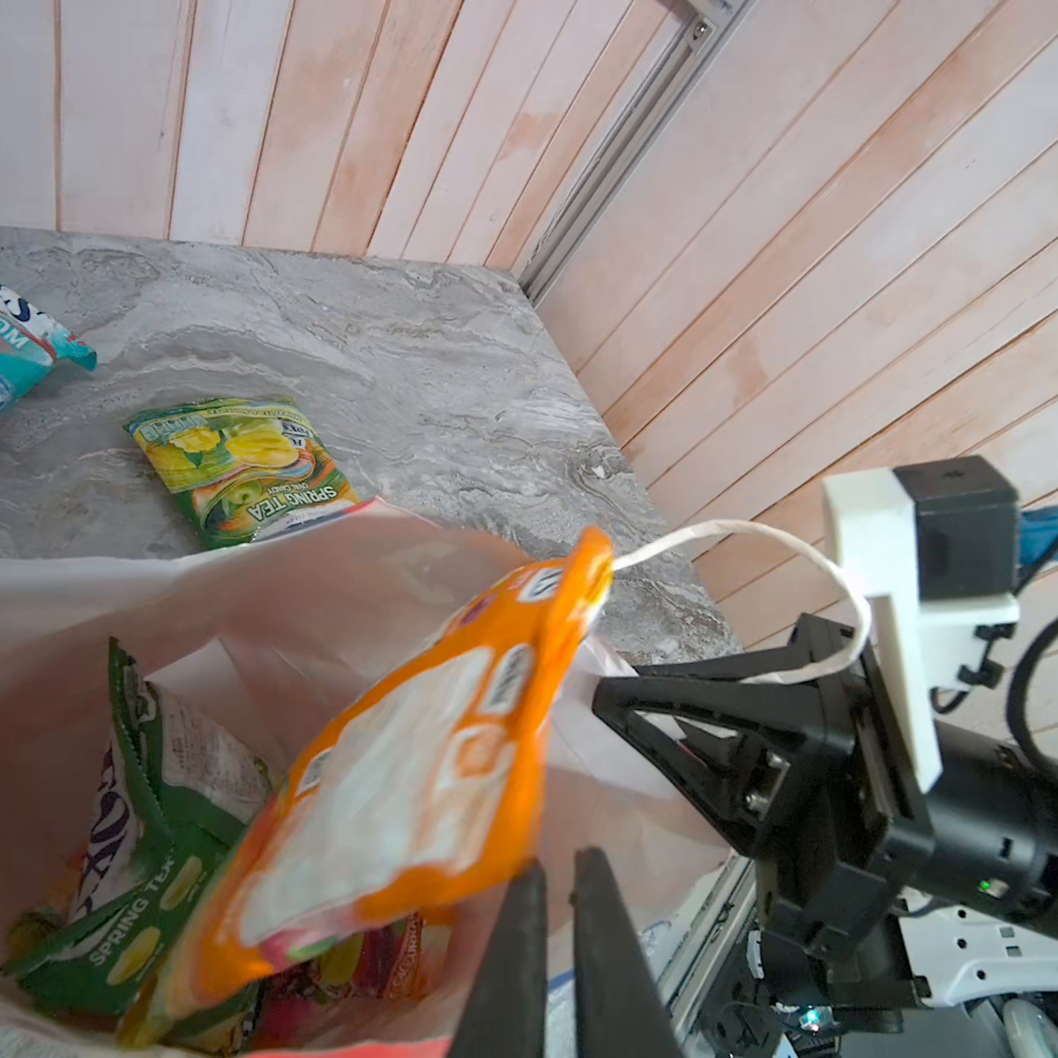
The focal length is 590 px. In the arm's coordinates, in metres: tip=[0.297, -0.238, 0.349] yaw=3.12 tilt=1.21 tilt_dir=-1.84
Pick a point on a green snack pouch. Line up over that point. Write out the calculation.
Green snack pouch: pixel (239, 457)
Where the gripper would land: (200, 1002)
Offset right in the picture ≈ -0.083 m (measured in the arm's xy plane; from this camera angle, the point appears right of the landing spot)
Offset up in the picture ≈ 0.300 m
Picture right, in the arm's axes = (cos(yaw), sin(yaw)) = (cos(3.12), sin(3.12)) = (-1.000, 0.022)
Picture up, in the arm's axes = (-sin(yaw), cos(yaw)) = (-0.022, -1.000)
Move = offset right × picture right + offset up × picture up = -0.083 × (-1.000, 0.022) + 0.300 × (-0.022, -1.000) = (0.076, -0.302) m
New position = tip + move = (0.297, -0.238) + (0.076, -0.302) = (0.373, -0.540) m
Distance to move = √(0.076² + (-0.302)²) = 0.311 m
Lined up before the move (within 0.02 m)? 0.311 ≥ 0.02, so no
